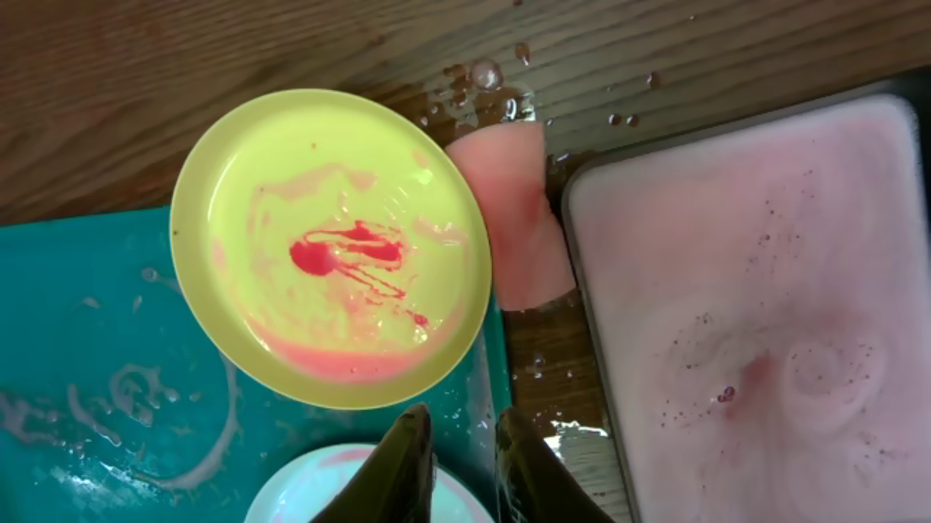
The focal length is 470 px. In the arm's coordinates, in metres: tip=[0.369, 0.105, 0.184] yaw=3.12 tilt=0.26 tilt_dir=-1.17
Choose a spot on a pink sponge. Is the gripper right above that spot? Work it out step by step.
Pink sponge: pixel (508, 218)
Where the gripper would land: (496, 267)
Offset right in the picture ~ 0.005 m
Offset up in the picture ~ 0.026 m
Picture right, in the arm's axes = (cos(yaw), sin(yaw)) = (cos(3.12), sin(3.12)) = (-1.000, 0.022)
Picture up, in the arm's axes = (-sin(yaw), cos(yaw)) = (-0.022, -1.000)
Move = offset right * picture right + offset up * picture up = 0.005 * (-1.000, 0.022) + 0.026 * (-0.022, -1.000) = (-0.006, -0.026) m
Goal = tip + move = (0.369, 0.105) + (-0.006, -0.026) = (0.363, 0.079) m
Length of the move = sqrt((-0.006)**2 + (-0.026)**2) = 0.027 m
Lined up (within 0.02 m)? 0.027 >= 0.02, so no
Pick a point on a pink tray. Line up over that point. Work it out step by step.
Pink tray: pixel (757, 291)
Where the gripper would land: (496, 267)
Offset right in the picture ~ 0.143 m
Offset up in the picture ~ -0.014 m
Picture right, in the arm's axes = (cos(yaw), sin(yaw)) = (cos(3.12), sin(3.12)) = (-1.000, 0.022)
Picture up, in the arm's axes = (-sin(yaw), cos(yaw)) = (-0.022, -1.000)
Move = offset right * picture right + offset up * picture up = 0.143 * (-1.000, 0.022) + (-0.014) * (-0.022, -1.000) = (-0.143, 0.017) m
Goal = tip + move = (0.369, 0.105) + (-0.143, 0.017) = (0.226, 0.122) m
Length of the move = sqrt((-0.143)**2 + 0.017**2) = 0.144 m
Lined up to begin with (within 0.02 m)? 0.144 >= 0.02, so no
